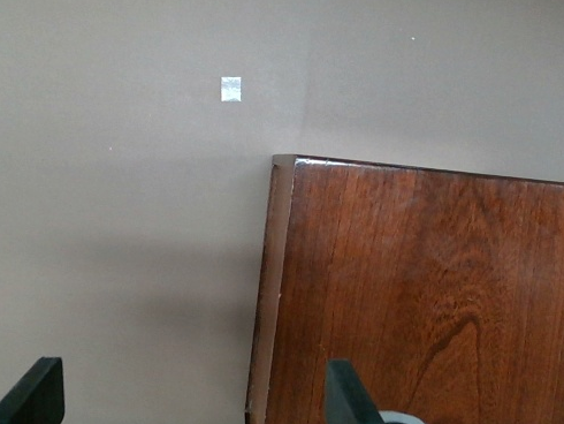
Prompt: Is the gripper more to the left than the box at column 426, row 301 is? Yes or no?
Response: Yes.

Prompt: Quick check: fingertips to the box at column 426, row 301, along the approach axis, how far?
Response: 19.1 cm.

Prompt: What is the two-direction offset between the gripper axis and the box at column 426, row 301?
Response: Right by 17.4 cm; down by 3.4 cm.

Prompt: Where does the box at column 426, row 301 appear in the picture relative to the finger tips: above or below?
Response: Above.

